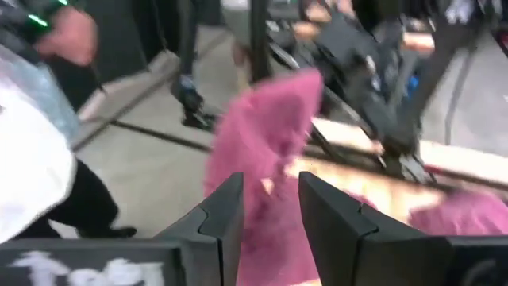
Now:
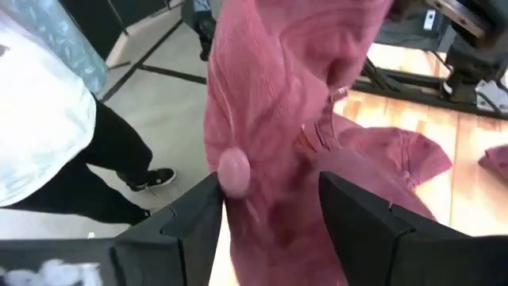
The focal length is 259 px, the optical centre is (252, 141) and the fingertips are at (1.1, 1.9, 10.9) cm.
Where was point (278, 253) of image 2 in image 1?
[247, 260]
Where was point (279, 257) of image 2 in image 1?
[248, 263]
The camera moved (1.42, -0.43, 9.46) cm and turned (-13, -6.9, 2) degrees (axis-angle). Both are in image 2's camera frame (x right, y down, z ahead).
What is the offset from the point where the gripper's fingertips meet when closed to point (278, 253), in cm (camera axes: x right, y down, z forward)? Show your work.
Match in image 1: (247, 260)
Lens distortion: small
Without the rotation = (247, 260) rotated by (13, 6.9, -2) degrees = (281, 195)
Parallax in y = 195 - 253 = -58 px
Pixels from centre = 195 - 141 = 54 px
Depth = (focal length × move down - pixels from centre × move ahead) / parallax = (259 × (-0.43) - 54 × 9.46) / (-58) = (-111.37 - 510.84) / (-58) = -622.21 / (-58) = 10.7 cm
Right of the camera = (x - centre x) × depth / focal length = (278 - 252) × 10.7 / 259 = 1.1 cm
Down from the camera = (y - centre y) × depth / focal length = (253 - 141) × 10.7 / 259 = 4.6 cm
Offset = (right, down, depth) - fingertips = (1.1, 4.6, 10.7) - (1.1, 1.9, 10.9) = (0.0, 2.7, -0.2) cm
Between the fingers? no
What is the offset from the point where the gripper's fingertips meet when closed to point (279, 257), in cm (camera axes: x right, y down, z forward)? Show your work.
Match in image 1: (248, 263)
Lens distortion: small
Without the rotation = (248, 263) rotated by (13, 6.9, -2) degrees = (282, 197)
Parallax in y = 197 - 257 = -60 px
Pixels from centre = 197 - 141 = 56 px
Depth = (focal length × move down - pixels from centre × move ahead) / parallax = (259 × (-0.43) - 56 × 9.46) / (-60) = (-111.37 - 529.76) / (-60) = -641.13 / (-60) = 10.7 cm
Right of the camera = (x - centre x) × depth / focal length = (279 - 252) × 10.7 / 259 = 1.1 cm
Down from the camera = (y - centre y) × depth / focal length = (257 - 141) × 10.7 / 259 = 4.8 cm
Offset = (right, down, depth) - fingertips = (1.1, 4.8, 10.7) - (1.1, 1.9, 10.9) = (0.0, 2.9, -0.2) cm
Between the fingers? no
